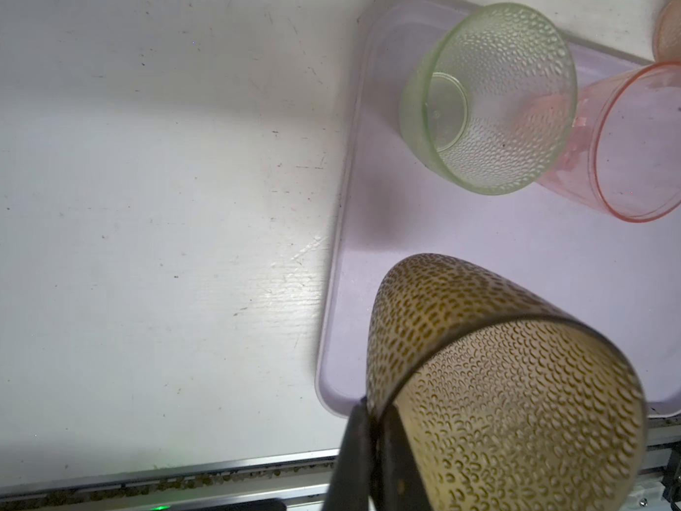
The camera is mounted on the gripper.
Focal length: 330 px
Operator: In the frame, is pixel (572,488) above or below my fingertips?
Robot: below
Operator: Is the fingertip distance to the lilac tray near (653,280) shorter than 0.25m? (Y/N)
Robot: N
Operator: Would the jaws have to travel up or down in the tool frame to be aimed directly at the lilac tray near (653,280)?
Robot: down
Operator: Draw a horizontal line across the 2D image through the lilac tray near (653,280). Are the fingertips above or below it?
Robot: below
